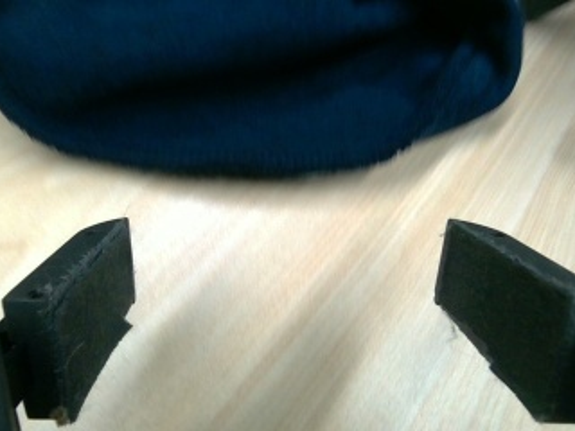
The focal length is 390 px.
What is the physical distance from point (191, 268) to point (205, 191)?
31mm

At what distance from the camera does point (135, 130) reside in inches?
5.66

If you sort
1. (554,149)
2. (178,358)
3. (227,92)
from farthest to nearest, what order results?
(554,149) → (227,92) → (178,358)

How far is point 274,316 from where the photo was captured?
12.7 cm

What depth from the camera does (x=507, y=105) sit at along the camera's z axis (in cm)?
19.9

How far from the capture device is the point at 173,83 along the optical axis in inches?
5.80

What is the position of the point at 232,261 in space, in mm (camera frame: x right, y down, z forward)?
(-19, 16, 134)

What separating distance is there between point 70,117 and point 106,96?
0.02m

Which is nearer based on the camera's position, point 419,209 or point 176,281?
point 176,281

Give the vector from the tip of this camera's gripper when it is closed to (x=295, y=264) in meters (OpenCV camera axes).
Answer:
(0.003, 0.011, 0.024)

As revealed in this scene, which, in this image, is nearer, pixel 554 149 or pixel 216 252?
pixel 216 252

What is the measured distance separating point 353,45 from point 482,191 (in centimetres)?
8.2

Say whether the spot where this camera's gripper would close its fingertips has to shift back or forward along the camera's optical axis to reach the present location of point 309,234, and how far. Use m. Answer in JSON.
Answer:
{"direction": "forward", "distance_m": 0.031}

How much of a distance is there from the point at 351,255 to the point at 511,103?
0.411ft

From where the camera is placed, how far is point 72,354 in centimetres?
6.6

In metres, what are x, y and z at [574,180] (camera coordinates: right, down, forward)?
(0.124, -0.015, 0.181)

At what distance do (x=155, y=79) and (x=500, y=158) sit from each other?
15.0 centimetres

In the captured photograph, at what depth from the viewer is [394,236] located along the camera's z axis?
5.93 inches

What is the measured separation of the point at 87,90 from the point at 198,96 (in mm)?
42

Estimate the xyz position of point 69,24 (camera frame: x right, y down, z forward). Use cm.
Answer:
(-7.3, -6.4, 12.2)

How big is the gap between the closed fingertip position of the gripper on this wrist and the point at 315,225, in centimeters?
3.5

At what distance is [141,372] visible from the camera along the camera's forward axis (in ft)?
0.36

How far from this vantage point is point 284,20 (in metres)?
0.14

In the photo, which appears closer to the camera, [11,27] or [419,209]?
[11,27]

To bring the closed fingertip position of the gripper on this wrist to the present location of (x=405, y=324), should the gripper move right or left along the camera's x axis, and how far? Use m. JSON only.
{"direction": "right", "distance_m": 0.039}

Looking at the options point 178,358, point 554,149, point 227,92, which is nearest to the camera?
point 178,358

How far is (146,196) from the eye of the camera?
0.458 ft
